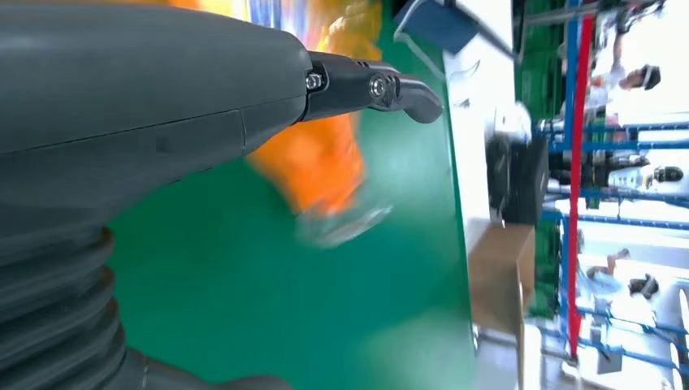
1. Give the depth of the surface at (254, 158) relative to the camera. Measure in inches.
I'd say 13.5 in.
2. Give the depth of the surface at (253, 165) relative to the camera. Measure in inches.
I'd say 13.5 in.
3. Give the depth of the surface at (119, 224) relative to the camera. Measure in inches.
I'd say 9.8 in.
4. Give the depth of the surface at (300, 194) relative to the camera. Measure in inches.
I'd say 15.0 in.
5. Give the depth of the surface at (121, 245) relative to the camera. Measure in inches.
I'd say 9.9 in.
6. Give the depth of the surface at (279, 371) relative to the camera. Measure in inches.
I'd say 15.2 in.
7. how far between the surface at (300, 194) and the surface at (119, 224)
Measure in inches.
That's roughly 6.9 in.
